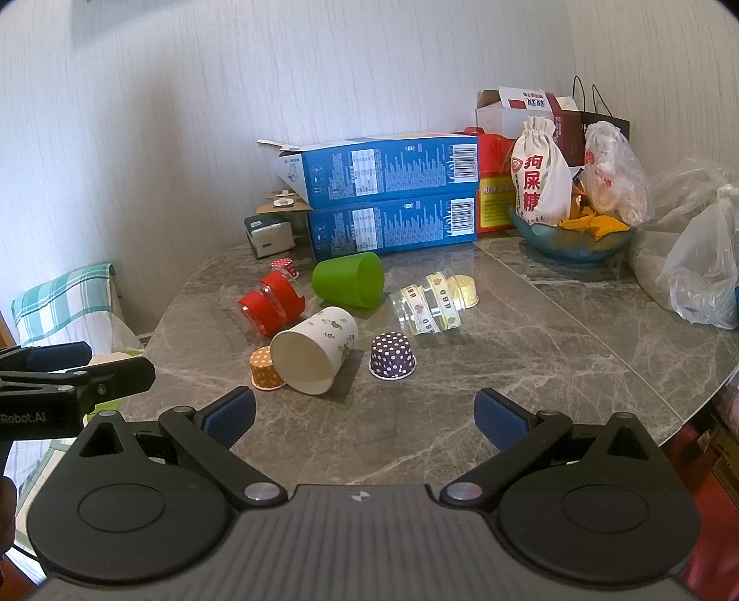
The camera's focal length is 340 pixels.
| the surface at (x=599, y=117) compared to the surface at (x=215, y=422), nearer | surface at (x=215, y=422) |
| distance camera to the surface at (x=220, y=213) (cm) | 76.6 |
| camera depth of the surface at (x=196, y=366) (cm) | 39.3 |
